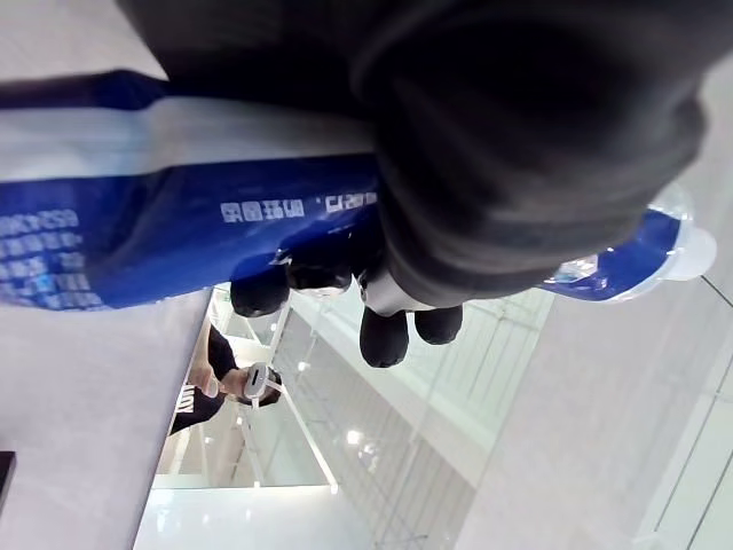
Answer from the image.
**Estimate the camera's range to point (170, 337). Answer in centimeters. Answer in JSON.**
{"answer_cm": 34.7}

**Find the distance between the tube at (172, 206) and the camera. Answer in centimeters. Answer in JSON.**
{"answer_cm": 7.3}

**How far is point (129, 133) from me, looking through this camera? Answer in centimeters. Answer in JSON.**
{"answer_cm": 7.1}

